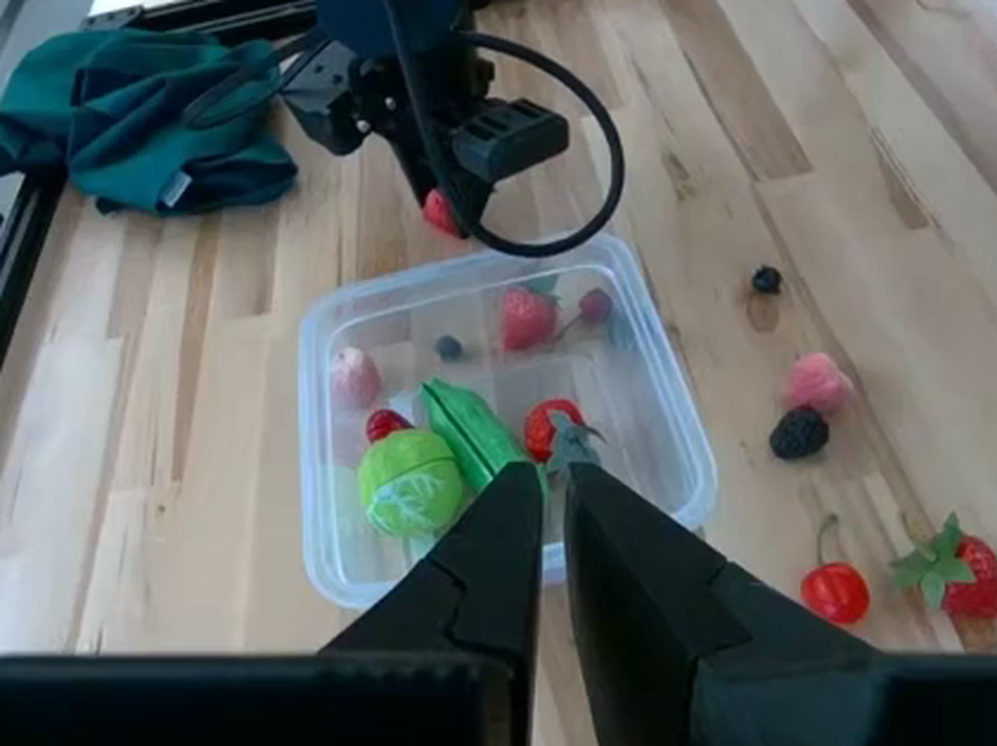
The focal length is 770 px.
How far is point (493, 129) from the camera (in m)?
0.38
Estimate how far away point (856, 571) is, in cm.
33.1
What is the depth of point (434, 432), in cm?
40.6
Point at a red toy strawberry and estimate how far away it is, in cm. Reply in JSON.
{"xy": [948, 567], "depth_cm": 31.6}
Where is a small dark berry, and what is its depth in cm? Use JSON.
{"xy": [801, 434], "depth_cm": 36.7}
